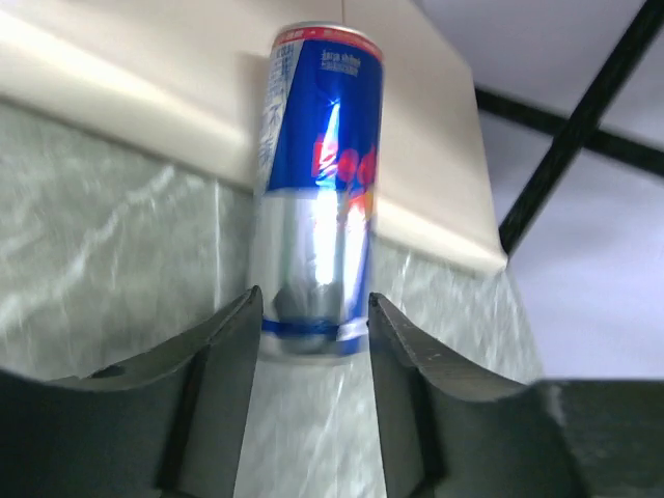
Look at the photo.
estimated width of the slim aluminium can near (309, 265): 4.8 centimetres.
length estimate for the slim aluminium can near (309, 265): 13.1 centimetres.
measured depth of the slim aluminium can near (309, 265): 15.7 centimetres.
